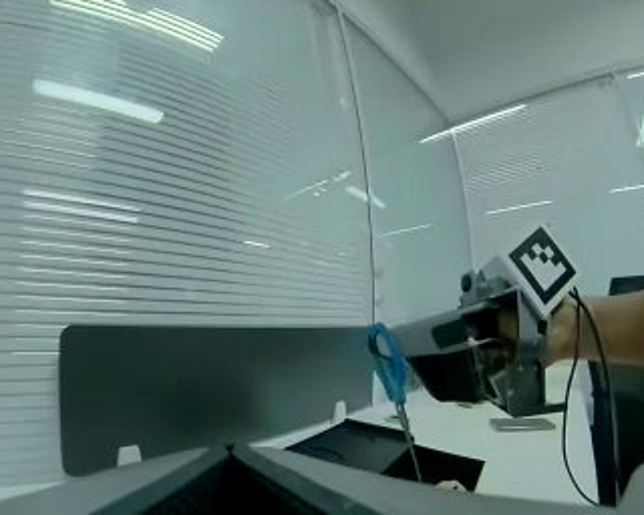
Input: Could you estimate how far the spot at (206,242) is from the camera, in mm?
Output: Roughly 562 mm from the viewpoint.
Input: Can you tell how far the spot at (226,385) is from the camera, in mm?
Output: I'd say 505 mm.
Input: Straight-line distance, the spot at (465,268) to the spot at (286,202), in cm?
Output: approx 150.8 cm
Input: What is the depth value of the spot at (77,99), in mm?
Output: It's about 399 mm away.
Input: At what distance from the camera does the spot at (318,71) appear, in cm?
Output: 101.6 cm from the camera.
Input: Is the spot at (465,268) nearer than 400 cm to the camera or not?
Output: Yes.
